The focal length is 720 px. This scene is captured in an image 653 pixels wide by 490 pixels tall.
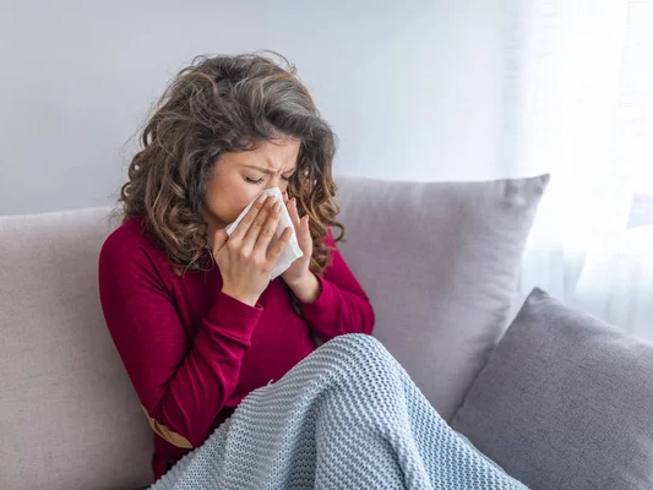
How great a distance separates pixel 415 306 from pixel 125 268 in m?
0.56

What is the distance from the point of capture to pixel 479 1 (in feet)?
5.62

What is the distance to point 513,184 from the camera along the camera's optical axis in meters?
1.43

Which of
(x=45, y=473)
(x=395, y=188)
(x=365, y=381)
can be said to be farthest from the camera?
(x=395, y=188)

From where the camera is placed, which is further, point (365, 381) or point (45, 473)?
point (45, 473)

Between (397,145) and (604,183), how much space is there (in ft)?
1.71

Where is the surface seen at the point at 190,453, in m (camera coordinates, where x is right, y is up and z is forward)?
(-0.22, -0.34, 1.17)

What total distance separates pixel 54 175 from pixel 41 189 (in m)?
0.04

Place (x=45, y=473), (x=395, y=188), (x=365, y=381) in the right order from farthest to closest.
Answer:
(x=395, y=188) > (x=45, y=473) > (x=365, y=381)

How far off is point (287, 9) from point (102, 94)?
47 cm

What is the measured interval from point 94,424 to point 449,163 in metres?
1.05

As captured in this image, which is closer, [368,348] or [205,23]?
[368,348]

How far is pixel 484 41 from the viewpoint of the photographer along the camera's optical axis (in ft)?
5.69

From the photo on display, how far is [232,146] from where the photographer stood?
1.14m

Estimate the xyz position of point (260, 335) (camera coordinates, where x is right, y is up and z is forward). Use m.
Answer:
(-0.12, -0.16, 1.29)

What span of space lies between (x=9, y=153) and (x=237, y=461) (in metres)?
0.94

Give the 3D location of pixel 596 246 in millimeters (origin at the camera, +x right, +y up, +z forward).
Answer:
(595, -4, 1591)

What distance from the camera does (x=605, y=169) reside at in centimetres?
154

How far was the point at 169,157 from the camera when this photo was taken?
3.86 feet

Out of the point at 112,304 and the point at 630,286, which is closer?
the point at 112,304

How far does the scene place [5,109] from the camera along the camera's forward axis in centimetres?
158

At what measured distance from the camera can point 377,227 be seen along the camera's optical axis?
149cm

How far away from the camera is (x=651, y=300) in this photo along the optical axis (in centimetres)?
152
